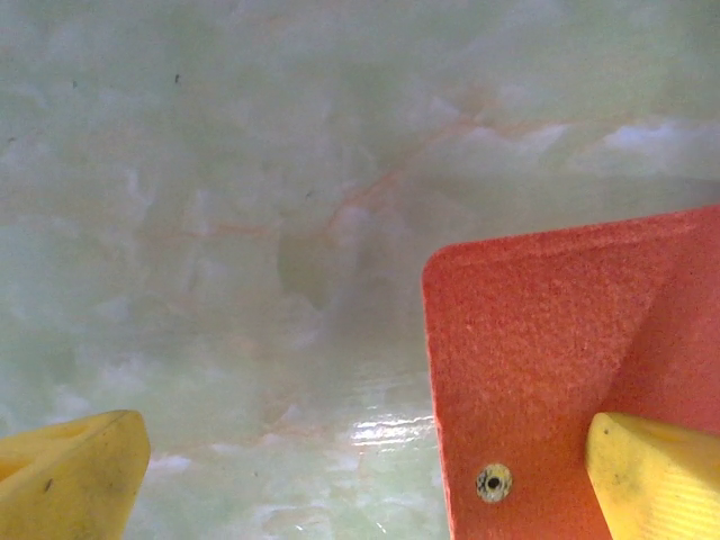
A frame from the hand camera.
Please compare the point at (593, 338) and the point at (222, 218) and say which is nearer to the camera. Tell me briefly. The point at (593, 338) is closest.
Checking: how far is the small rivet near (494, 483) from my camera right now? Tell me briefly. It's roughly 0.097 meters from the lens.
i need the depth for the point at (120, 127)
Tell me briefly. About 0.114 meters.
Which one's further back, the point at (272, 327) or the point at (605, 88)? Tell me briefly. I think the point at (272, 327).
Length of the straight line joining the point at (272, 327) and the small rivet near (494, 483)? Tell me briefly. ~0.065 meters
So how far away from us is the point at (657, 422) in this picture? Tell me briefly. Somewhere near 0.081 meters.
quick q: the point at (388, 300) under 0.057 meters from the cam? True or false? false
